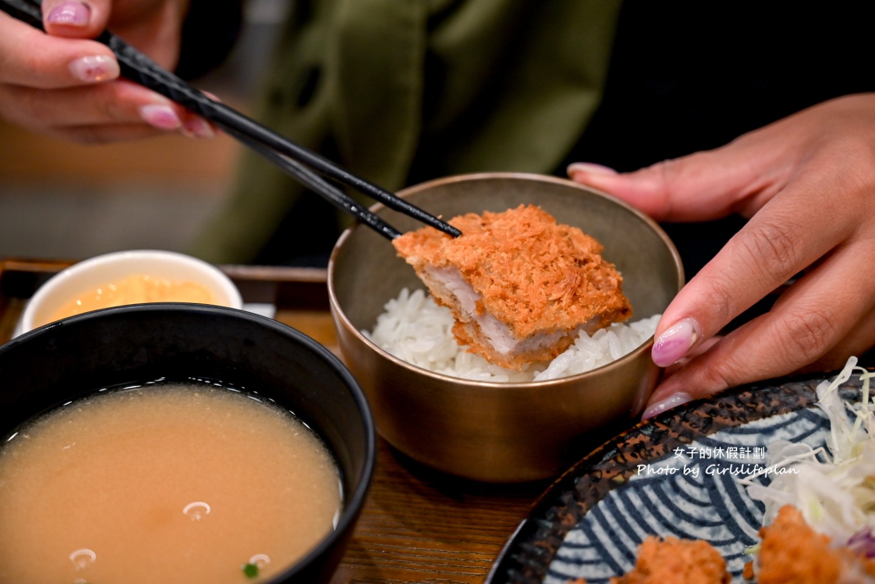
The depth of the fried pork cutlet at pixel (517,282) is 34.6cm.
A string stretched from the brass bowl rim at pixel (480,382) to the small white sauce bowl at pixel (123,270) would measure 16.9cm.
The true width of the fried pork cutlet at pixel (517,282) is 5.1cm.
The depth of the white rice at pixel (443,356) is 38.2cm.
At full length, the small white sauce bowl measures close to 7.1cm.
The distance of the fried pork cutlet at pixel (517,282) from the white rice at pixel (443,356) is about 4.9cm.
Of the brass bowl rim and the small white sauce bowl, the lower depth value goes to the brass bowl rim.
End to end, the white rice at pixel (443,356) spans about 9.6cm.
